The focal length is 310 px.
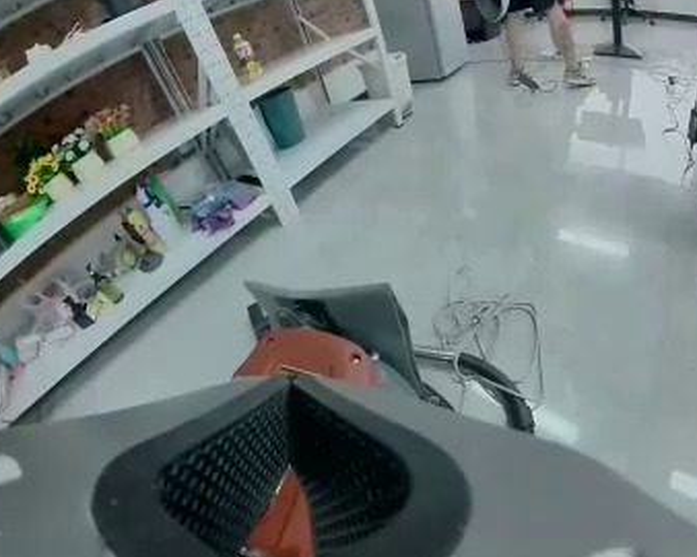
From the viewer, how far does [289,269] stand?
45.64 inches

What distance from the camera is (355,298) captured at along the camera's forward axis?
0.45m

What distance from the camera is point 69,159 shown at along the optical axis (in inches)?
30.84

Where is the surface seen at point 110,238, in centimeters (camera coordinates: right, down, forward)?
(-117.3, -17.5, 126.9)

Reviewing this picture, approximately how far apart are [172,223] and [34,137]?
81.6 cm

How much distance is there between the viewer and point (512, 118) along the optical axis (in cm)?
148.7

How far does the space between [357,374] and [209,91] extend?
1.22 m

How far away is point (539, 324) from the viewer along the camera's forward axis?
76.3cm

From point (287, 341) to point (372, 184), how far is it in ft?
3.77

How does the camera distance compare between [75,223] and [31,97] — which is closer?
[31,97]

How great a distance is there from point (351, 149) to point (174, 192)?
40.77 inches

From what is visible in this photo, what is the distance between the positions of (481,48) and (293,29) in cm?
212.3

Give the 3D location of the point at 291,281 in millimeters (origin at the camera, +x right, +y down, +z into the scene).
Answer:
(-203, 13, 1112)

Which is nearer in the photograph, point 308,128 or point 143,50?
point 143,50

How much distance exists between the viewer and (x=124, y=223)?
3.891 feet

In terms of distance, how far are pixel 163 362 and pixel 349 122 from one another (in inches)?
56.49

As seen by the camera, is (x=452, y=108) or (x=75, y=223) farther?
(x=452, y=108)

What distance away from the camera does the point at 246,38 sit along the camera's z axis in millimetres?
1450

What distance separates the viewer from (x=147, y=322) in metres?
1.15

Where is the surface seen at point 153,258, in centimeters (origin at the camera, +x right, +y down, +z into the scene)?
(-76.3, -6.3, 108.1)

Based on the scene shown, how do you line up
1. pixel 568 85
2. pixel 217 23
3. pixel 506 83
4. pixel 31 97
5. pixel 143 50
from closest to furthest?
pixel 31 97, pixel 143 50, pixel 217 23, pixel 568 85, pixel 506 83

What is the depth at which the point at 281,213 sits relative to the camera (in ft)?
4.35

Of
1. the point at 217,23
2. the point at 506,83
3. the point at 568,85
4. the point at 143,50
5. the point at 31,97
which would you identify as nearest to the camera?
the point at 31,97
